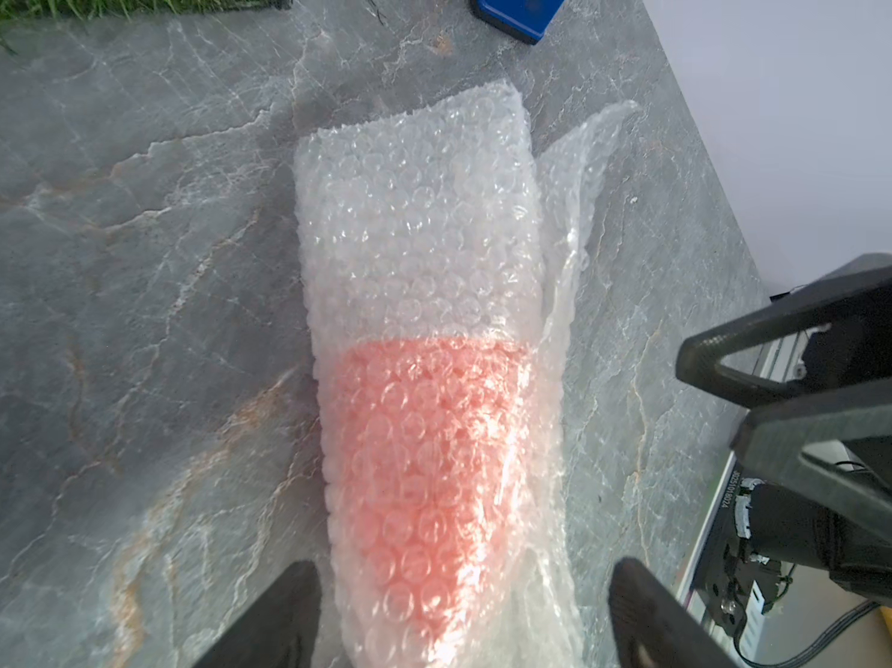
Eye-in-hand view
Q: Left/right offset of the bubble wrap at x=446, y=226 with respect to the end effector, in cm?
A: 0.3 cm left.
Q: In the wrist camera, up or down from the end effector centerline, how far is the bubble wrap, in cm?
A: 6.1 cm up.
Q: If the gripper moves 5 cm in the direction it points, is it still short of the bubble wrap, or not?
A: Yes.
